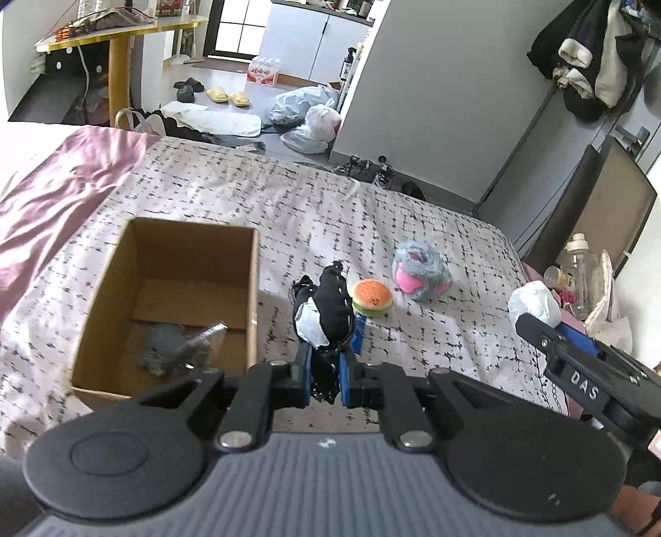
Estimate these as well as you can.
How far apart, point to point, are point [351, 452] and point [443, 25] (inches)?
60.9in
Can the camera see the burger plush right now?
yep
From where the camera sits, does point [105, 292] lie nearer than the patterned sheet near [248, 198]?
yep
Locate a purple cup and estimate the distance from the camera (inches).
I can't spot any purple cup.
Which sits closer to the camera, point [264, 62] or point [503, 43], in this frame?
point [503, 43]
